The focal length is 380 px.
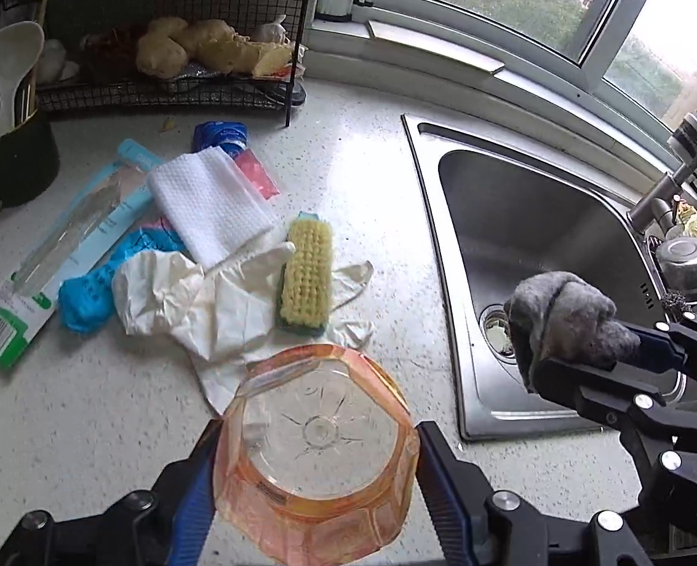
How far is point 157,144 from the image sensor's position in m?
0.346

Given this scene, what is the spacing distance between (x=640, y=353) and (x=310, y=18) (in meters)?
0.511

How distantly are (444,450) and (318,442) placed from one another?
35 millimetres

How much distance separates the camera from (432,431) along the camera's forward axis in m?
0.102

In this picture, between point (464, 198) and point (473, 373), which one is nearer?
point (473, 373)

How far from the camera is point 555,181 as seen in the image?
0.519 metres

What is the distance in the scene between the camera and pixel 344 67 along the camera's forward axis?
477mm

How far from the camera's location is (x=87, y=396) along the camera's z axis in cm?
19.8

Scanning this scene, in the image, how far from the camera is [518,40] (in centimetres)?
51.5

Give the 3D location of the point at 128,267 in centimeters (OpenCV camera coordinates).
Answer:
(-14.6, -1.4, 22.1)

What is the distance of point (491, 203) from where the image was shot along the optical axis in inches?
21.80

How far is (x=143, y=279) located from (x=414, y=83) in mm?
466

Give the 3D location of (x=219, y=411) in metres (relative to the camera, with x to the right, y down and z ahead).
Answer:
(-0.080, 0.079, 0.215)

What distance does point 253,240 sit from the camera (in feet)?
0.981

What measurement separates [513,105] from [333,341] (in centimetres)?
51.2

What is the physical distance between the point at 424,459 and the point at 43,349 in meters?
0.267

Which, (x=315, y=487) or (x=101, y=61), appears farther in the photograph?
(x=101, y=61)

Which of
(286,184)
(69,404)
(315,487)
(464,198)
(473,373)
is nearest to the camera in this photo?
(315,487)

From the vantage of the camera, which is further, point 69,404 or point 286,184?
point 286,184

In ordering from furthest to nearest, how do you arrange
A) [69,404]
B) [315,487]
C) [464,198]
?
[464,198] → [69,404] → [315,487]

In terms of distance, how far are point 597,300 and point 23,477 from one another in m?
0.335

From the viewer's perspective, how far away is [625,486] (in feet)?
0.823

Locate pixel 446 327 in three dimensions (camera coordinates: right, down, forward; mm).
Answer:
(79, 35, 296)
